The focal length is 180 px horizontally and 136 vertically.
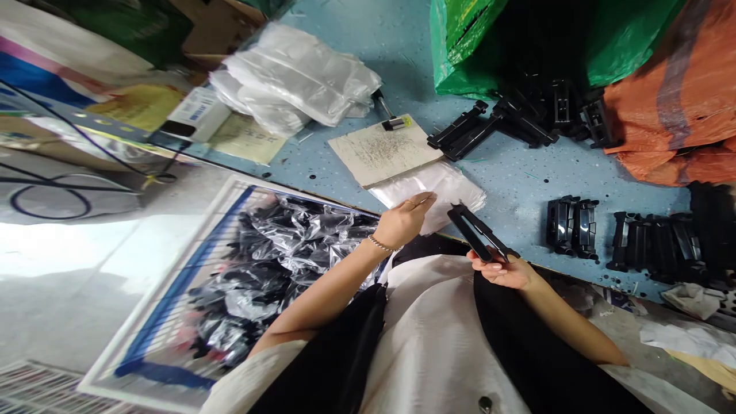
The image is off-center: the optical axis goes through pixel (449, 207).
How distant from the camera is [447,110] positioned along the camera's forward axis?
43.4cm

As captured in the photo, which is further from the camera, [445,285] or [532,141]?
[532,141]

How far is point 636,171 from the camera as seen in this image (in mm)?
417

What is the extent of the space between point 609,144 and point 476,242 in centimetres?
42.7

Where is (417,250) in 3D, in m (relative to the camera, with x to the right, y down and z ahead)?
(-0.084, 0.149, 0.475)

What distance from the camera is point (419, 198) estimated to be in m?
0.328

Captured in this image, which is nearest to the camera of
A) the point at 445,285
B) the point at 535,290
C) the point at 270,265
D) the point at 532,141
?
the point at 535,290

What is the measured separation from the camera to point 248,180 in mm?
606

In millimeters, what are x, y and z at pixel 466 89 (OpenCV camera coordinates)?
(39, -366, 424)

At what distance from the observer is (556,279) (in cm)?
80.4

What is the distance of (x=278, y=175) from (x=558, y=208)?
602mm

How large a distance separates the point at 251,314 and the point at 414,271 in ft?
1.988

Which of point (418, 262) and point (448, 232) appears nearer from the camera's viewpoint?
point (448, 232)

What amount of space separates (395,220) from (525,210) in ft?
0.941

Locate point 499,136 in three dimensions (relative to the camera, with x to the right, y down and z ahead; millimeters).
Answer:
(117, -225, 433)

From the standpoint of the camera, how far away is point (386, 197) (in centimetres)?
38.0

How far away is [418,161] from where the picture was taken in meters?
0.382

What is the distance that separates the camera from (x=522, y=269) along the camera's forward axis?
0.310 meters

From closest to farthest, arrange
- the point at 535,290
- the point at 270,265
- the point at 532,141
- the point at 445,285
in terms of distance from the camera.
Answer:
the point at 535,290 → the point at 445,285 → the point at 532,141 → the point at 270,265

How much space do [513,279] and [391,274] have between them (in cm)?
29.6

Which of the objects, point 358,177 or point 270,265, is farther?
point 270,265

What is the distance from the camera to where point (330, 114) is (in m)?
0.355

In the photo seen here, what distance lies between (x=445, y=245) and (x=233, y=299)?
2.404 feet
